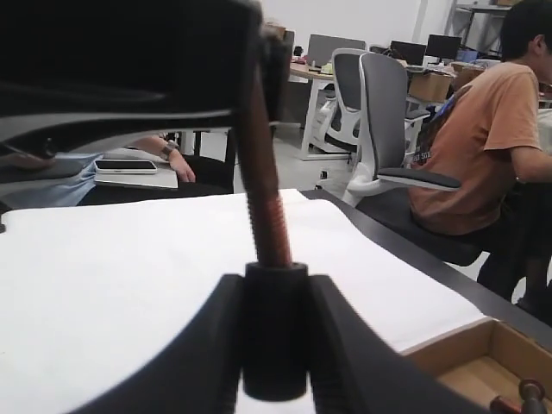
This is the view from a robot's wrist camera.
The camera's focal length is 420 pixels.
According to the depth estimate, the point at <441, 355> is 15.1 inches from the camera.
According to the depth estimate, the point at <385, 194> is 68.9 inches from the camera.
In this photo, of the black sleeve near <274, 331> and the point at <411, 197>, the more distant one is the point at <411, 197>.
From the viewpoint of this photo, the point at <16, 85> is 3.1 inches away.
